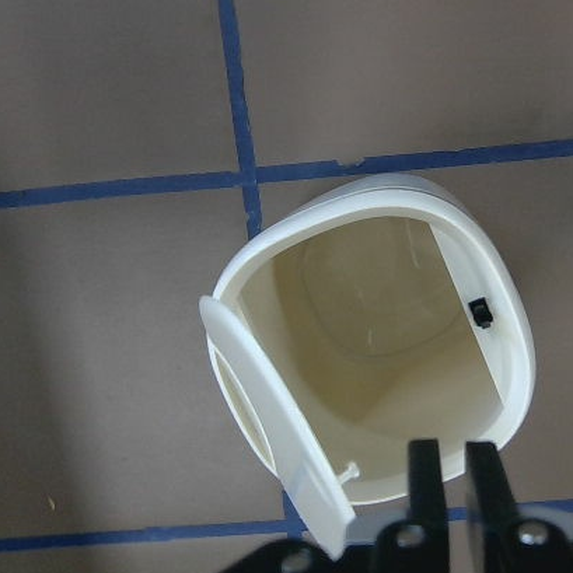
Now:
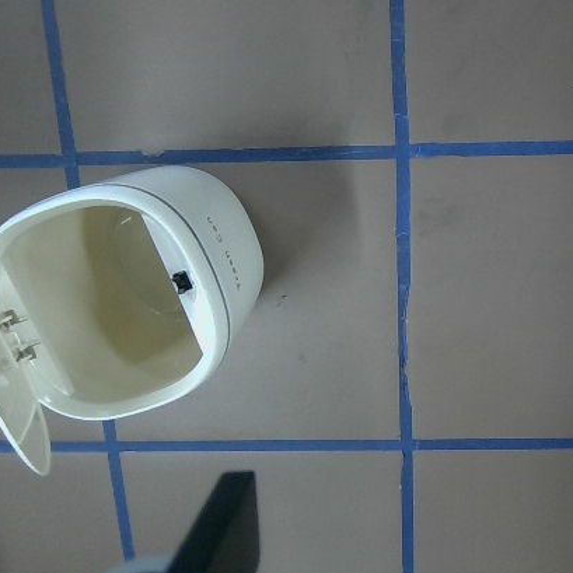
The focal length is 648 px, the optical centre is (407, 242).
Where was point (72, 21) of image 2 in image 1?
[254, 7]
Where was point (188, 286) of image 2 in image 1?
[488, 317]
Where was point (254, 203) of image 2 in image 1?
[474, 216]
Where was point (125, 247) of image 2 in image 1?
[316, 279]
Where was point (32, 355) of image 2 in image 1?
hidden
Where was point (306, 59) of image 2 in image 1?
[542, 34]
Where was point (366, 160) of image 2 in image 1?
out of view
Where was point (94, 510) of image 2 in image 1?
out of view
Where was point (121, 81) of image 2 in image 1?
[313, 77]
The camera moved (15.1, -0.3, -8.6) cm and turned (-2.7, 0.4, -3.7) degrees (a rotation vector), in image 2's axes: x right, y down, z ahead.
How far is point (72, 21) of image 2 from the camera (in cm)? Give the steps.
Same point in image 1: (254, 7)
Lens distortion: small
Corrected for the turn = (254, 7) rotated by (2.7, -0.4, 3.7) degrees = (263, -38)
Disparity in x = 263 - 72 = 191 px
Pixels from centre = 263 - 407 = -144 px
Depth = (focal length * move right - pixels from centre * move ahead) / disparity = (648 * 15.1 - (-144) * (-8.6)) / 191 = (9784.8 - 1238.4) / 191 = 8546.4 / 191 = 44.7 cm
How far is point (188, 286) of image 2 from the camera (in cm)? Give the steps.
Same point in image 1: (488, 317)
Lens distortion: small
Corrected for the turn = (488, 317) rotated by (2.7, -0.4, 3.7) degrees = (479, 291)
Disparity in x = 479 - 188 = 291 px
Pixels from centre = 479 - 407 = 72 px
Depth = (focal length * move right - pixels from centre * move ahead) / disparity = (648 * 15.1 - 72 * (-8.6)) / 291 = (9784.8 - (-619.2)) / 291 = 10404 / 291 = 35.8 cm
